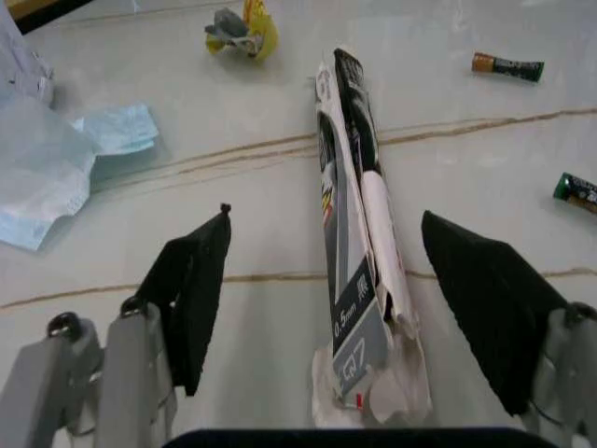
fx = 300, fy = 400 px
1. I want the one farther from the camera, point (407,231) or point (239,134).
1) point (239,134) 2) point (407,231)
1
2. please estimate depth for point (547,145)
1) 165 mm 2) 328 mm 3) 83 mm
1
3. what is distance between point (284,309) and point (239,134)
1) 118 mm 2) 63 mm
1
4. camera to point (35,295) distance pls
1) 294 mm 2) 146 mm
2
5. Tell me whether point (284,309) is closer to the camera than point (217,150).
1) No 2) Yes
2
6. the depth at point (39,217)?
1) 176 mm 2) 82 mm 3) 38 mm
1
